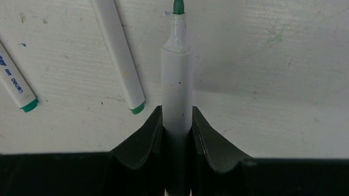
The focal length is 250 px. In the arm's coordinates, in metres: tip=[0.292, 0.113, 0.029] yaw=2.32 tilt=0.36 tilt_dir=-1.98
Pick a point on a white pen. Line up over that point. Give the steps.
White pen: at (177, 72)
Spot straight below the gripper: (182, 79)
Error right in the picture ≈ 0.005 m
Error up in the picture ≈ 0.041 m
Picture right, in the arm's axes = (cos(yaw), sin(yaw)) = (cos(2.32), sin(2.32)) = (-0.681, 0.732)
Picture up, in the arm's axes = (-sin(yaw), cos(yaw)) = (-0.732, -0.681)
Move = error right × picture right + error up × picture up = 0.005 × (-0.681, 0.732) + 0.041 × (-0.732, -0.681) = (-0.033, -0.024) m
Goal = tip + move = (0.292, 0.113) + (-0.033, -0.024) = (0.259, 0.089) m
Length of the move = √((-0.033)² + (-0.024)²) = 0.041 m
Already lined up (within 0.02 m)? 0.041 ≥ 0.02, so no
